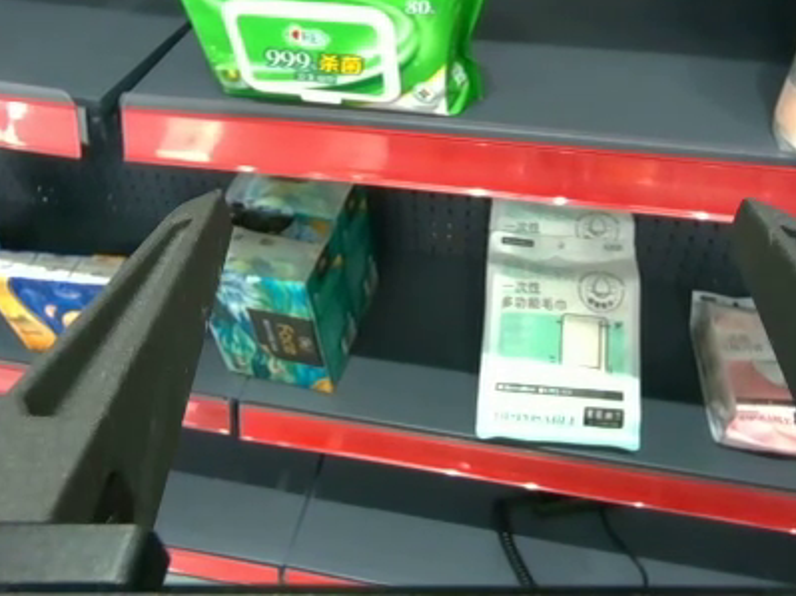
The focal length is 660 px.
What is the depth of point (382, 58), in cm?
40.7
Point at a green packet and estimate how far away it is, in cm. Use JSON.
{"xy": [332, 18], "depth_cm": 39.2}
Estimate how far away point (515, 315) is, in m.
0.695
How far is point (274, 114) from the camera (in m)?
0.439
